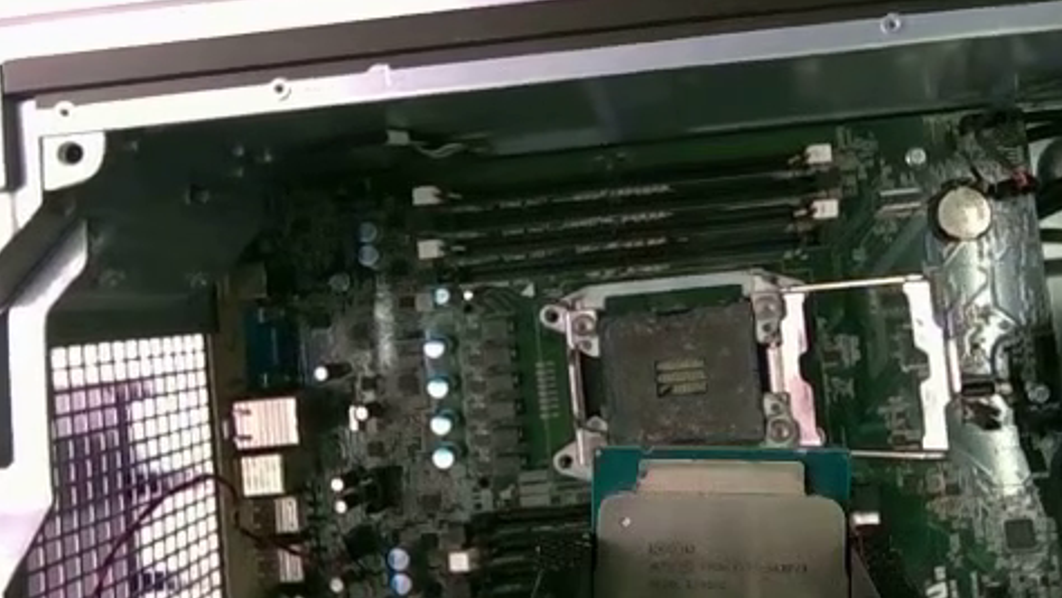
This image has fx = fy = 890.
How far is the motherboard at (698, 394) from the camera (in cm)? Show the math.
True size ~ 30.1 cm
Edge pixels: (235, 410), (1055, 382)
Size in the image = sqrt((1055 - 235)**2 + (410 - 382)**2) = 820 px
Distance from the camera = focal length * true size / size in the image = 890 * 30.1 / 820 = 32.7 cm
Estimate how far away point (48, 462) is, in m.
0.21
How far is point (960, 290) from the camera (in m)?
0.34
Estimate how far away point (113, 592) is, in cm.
24.7
